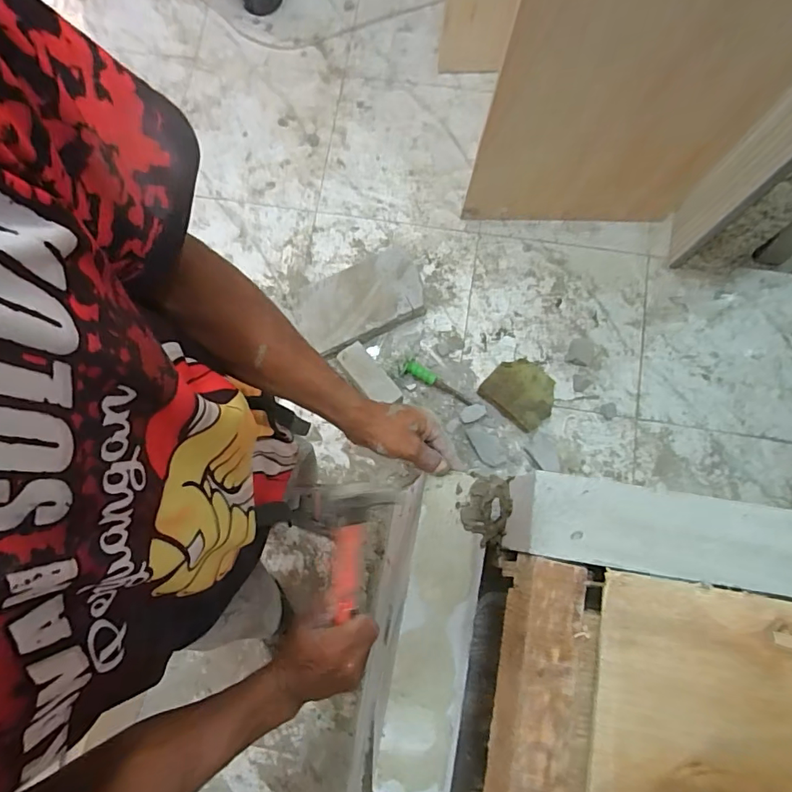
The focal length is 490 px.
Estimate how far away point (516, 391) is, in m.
1.345
